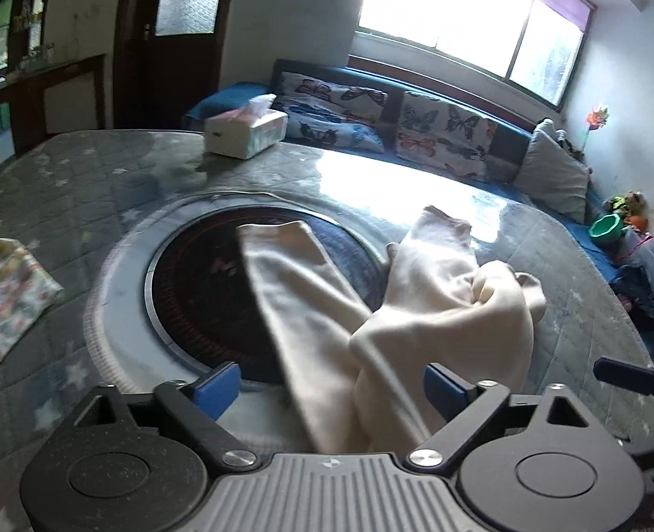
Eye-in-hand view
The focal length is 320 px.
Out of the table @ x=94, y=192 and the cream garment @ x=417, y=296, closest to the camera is the cream garment.
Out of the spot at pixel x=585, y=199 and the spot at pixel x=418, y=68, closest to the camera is the spot at pixel x=585, y=199.
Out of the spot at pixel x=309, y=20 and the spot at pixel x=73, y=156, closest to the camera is the spot at pixel x=73, y=156.
